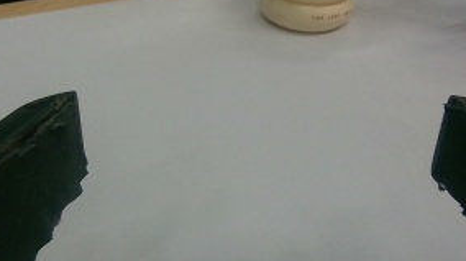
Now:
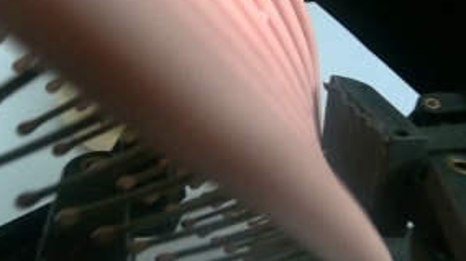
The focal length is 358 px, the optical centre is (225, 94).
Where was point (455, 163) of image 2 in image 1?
out of view
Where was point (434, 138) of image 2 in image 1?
out of view
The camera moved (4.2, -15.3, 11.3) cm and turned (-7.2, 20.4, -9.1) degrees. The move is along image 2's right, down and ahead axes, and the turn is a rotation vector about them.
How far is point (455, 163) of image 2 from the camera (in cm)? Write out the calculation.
Match in image 1: out of view, so can't triangulate
Depth by eye ≈ 8.9 cm
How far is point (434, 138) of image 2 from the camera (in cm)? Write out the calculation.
Match in image 1: out of view, so can't triangulate
Depth by eye ≈ 10.2 cm
